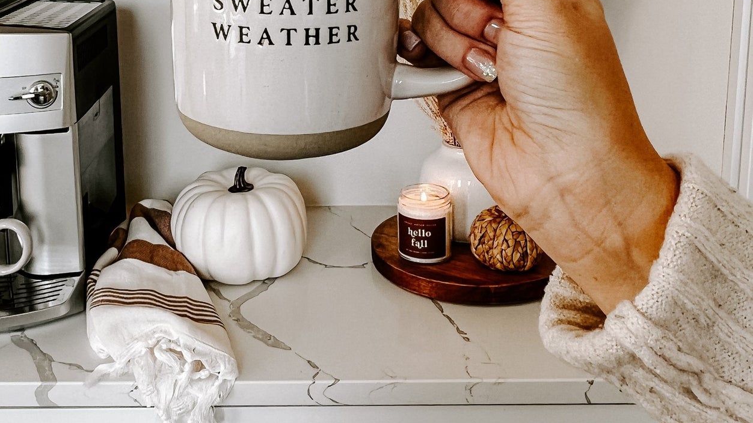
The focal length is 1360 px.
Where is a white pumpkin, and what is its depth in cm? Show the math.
Pixel: (240, 224)
Endpoints: (171, 224), (305, 224)
Size in pixels = 305 - 171 = 134 px
True size ≈ 15.2 cm
Distance = focal length × true size / size in pixels = 1360 × 15.2 / 134 = 154.3 cm
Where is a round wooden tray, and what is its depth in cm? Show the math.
Pixel: (456, 274)
Endpoints: (372, 257), (543, 290)
Size in pixels = √((543 - 372)² + (290 - 257)²) = 174 px
True size ≈ 19.1 cm
Distance = focal length × true size / size in pixels = 1360 × 19.1 / 174 = 149.3 cm
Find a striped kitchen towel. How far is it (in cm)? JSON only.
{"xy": [159, 327], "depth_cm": 135.9}
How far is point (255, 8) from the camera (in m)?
0.90
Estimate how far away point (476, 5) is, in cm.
99.0
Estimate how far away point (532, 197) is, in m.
1.07
